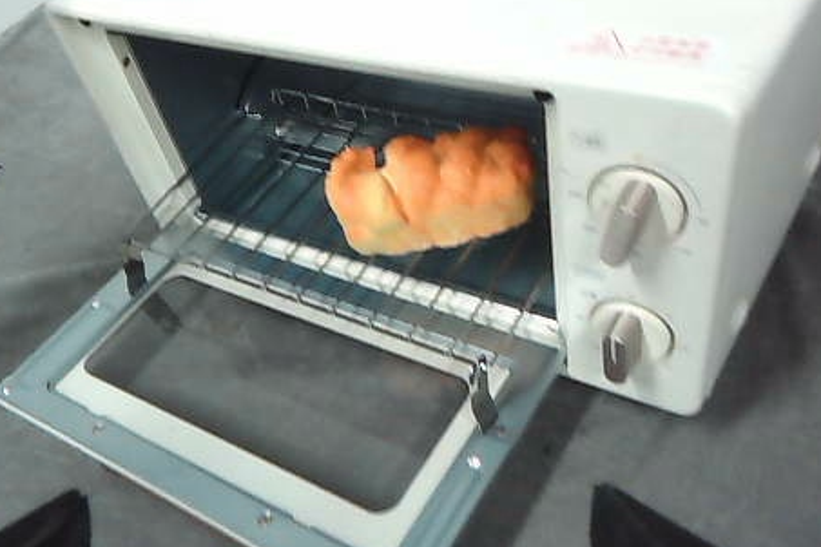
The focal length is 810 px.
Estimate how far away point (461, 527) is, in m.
0.360
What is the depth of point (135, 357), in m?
0.537
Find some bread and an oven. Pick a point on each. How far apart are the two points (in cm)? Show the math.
Bread: at (455, 189), depth ≈ 39.6 cm
Oven: at (321, 397), depth ≈ 48.0 cm
Gap across the image ≈ 12.8 cm
Depth gap = 48.0 - 39.6 = 8.4 cm
Straight-line distance = sqrt(gap across the image^2 + depth gap^2) = sqrt(12.8^2 + 8.4^2) = 15.3 cm
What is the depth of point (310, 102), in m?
0.570
